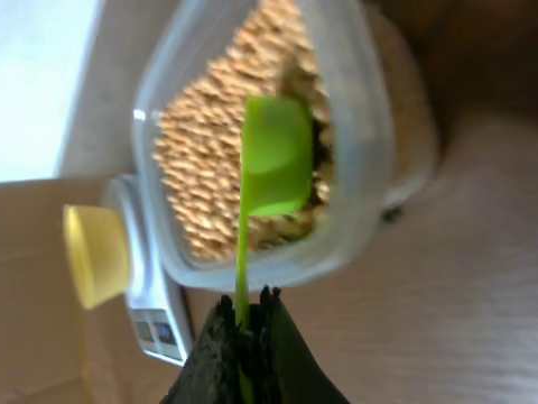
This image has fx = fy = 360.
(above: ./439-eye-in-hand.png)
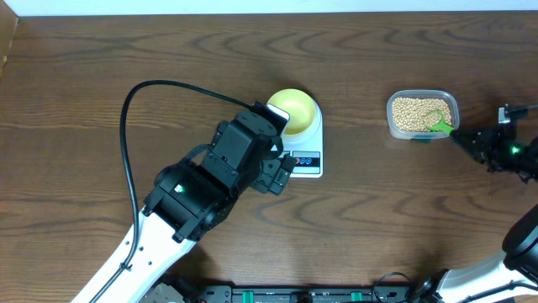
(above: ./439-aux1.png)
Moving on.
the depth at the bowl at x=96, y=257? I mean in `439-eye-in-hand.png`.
Approx. 35.0 centimeters
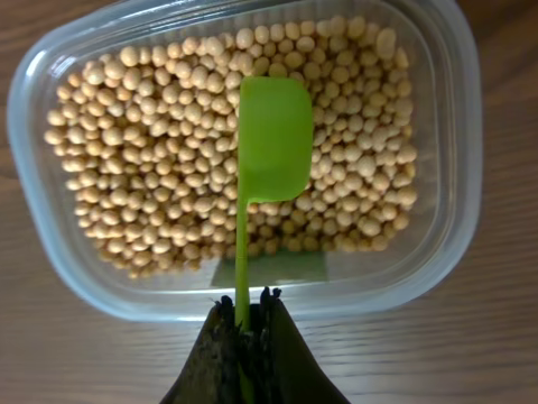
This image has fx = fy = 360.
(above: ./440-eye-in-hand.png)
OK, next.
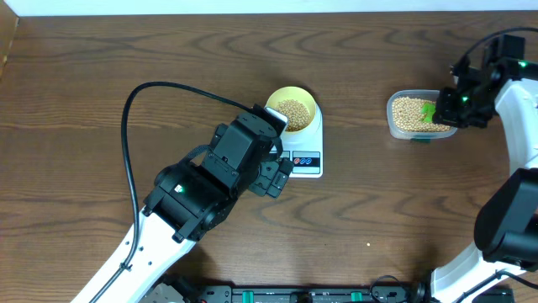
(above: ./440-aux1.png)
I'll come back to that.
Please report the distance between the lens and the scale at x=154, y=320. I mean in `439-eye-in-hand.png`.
Approx. 39.9 centimeters
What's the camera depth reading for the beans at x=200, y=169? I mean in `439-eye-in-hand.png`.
Approx. 19.0 centimeters
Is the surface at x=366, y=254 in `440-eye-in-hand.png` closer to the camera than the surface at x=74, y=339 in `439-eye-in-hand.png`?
Yes
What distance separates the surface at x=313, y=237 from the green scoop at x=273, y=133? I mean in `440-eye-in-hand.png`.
Approx. 6.1 centimeters
